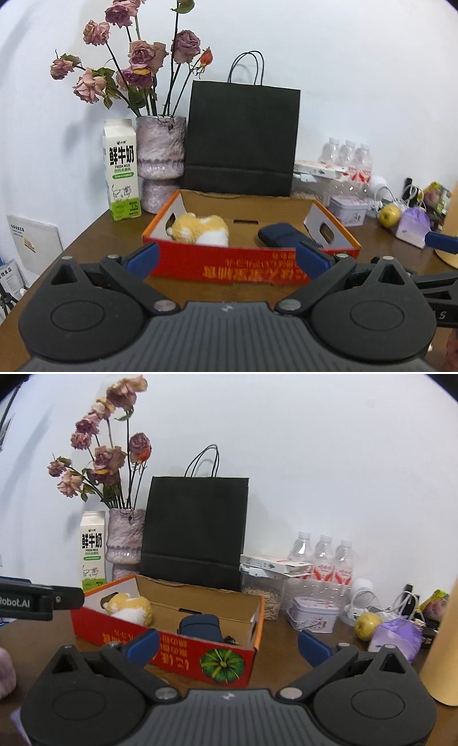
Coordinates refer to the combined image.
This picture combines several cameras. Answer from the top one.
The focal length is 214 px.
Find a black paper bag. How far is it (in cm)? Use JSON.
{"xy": [242, 140], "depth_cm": 47.0}
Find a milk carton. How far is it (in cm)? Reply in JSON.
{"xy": [121, 171], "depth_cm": 43.6}
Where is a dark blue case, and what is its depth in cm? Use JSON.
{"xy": [282, 236], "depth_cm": 36.0}
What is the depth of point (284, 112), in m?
0.446
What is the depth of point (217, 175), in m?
0.489
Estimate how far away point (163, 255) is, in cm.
27.8
